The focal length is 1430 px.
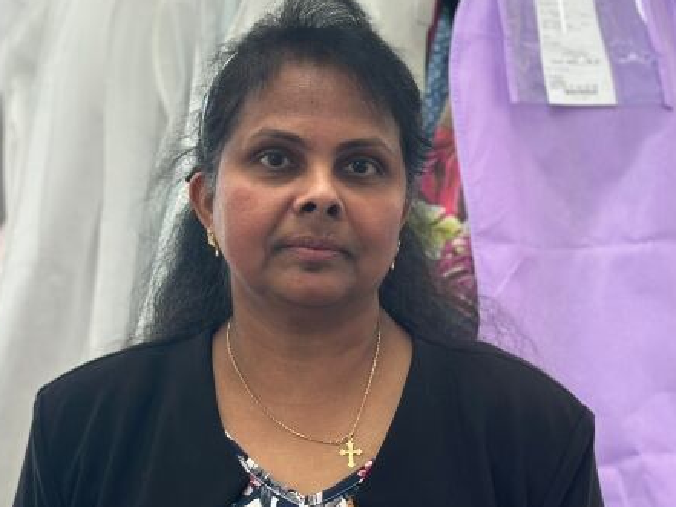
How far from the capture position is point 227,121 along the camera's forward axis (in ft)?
3.94

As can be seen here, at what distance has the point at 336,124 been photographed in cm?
116

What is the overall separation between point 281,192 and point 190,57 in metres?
0.80

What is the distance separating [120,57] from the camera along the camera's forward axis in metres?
1.91

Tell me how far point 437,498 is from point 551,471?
99 millimetres

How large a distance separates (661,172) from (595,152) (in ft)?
0.25

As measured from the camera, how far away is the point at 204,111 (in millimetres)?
1253

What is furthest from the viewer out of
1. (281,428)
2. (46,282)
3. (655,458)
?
(46,282)

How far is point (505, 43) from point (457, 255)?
0.24 m

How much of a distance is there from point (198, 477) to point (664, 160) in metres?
0.74

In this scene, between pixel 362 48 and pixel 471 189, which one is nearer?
pixel 362 48

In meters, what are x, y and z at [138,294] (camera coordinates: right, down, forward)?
(-0.22, 0.05, 1.58)

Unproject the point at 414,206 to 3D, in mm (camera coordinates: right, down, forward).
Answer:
(73, -45, 1358)

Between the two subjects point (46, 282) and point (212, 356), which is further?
point (46, 282)

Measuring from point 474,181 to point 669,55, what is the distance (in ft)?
1.01

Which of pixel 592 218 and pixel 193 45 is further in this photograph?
pixel 193 45

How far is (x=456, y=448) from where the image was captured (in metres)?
1.16

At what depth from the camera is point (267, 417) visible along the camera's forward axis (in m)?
1.20

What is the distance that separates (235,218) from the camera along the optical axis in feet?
3.78

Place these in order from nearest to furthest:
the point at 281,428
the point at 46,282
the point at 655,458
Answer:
1. the point at 281,428
2. the point at 655,458
3. the point at 46,282

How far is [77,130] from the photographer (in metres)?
1.89

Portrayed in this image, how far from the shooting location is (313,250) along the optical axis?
1.13 metres

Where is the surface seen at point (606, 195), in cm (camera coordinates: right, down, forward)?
(30, -7, 161)
